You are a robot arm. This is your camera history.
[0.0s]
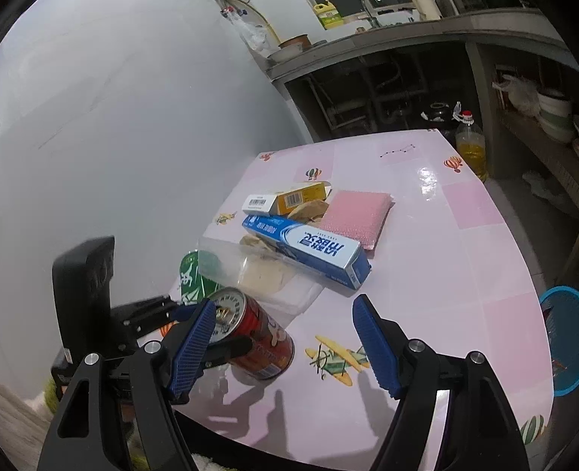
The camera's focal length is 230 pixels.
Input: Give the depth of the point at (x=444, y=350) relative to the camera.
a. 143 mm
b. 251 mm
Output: a
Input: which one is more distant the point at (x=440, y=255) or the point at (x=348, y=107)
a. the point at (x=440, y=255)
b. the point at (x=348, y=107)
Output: b
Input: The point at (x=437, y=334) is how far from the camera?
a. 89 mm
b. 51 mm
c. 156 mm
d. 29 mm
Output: c
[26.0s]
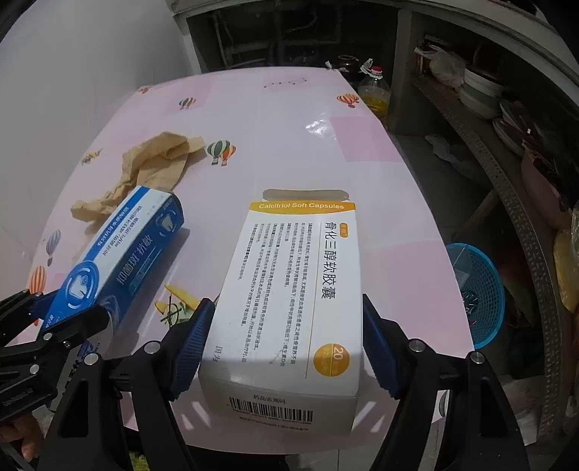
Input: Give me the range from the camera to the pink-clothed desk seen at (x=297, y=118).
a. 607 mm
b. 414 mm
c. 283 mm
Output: c
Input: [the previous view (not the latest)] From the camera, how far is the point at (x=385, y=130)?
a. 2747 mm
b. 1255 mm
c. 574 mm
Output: b
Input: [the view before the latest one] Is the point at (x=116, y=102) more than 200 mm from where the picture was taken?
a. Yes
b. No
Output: a
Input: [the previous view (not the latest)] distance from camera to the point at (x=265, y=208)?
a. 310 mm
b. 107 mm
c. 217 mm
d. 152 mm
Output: a
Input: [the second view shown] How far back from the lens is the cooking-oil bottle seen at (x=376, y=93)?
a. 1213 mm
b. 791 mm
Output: b
